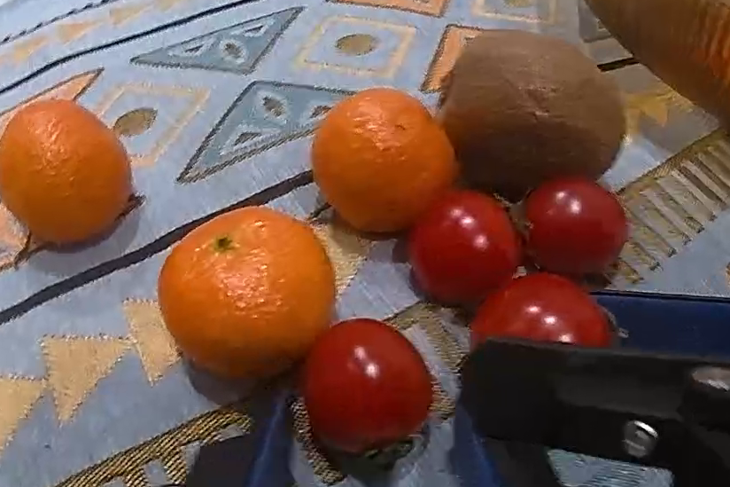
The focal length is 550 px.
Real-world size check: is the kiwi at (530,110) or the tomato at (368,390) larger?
kiwi
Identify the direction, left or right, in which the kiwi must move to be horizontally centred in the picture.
left
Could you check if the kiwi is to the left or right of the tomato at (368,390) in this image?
right
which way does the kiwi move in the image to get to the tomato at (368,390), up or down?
down
